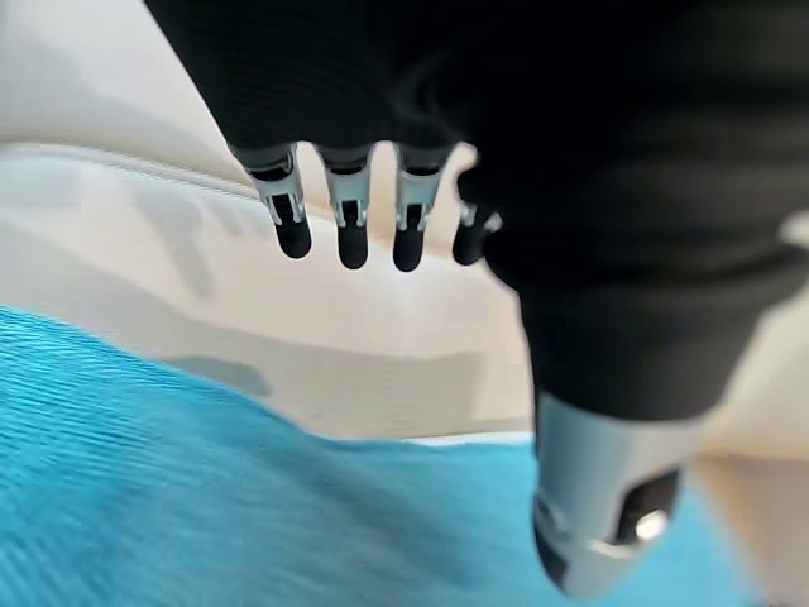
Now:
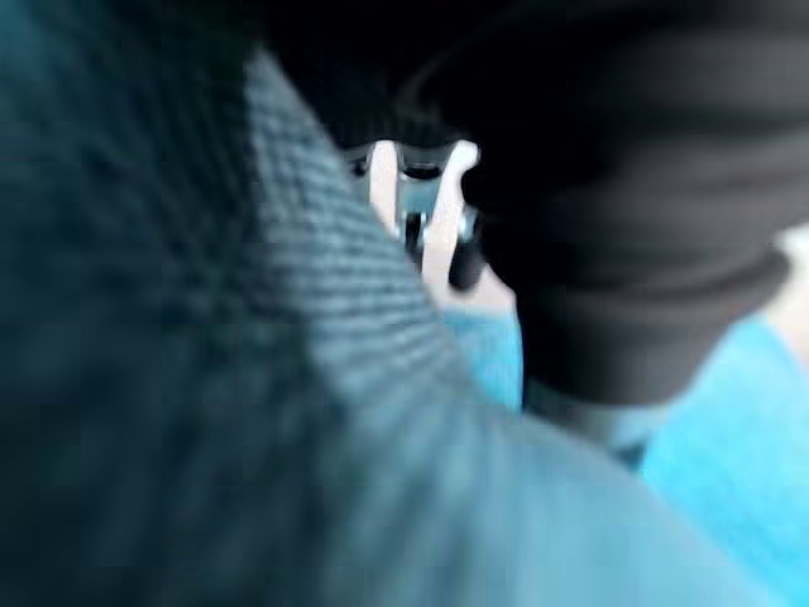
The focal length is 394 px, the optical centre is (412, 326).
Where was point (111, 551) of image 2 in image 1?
out of view
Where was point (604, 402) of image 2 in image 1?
on the gripper
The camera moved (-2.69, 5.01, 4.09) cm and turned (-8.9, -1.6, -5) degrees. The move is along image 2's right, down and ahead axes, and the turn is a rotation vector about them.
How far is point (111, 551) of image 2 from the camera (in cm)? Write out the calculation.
Same point in image 1: out of view, so can't triangulate
Estimated depth ≈ 4.0 cm
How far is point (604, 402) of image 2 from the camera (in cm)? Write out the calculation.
Same point in image 1: it moves with the camera, so can't triangulate
Estimated depth ≈ 6.0 cm
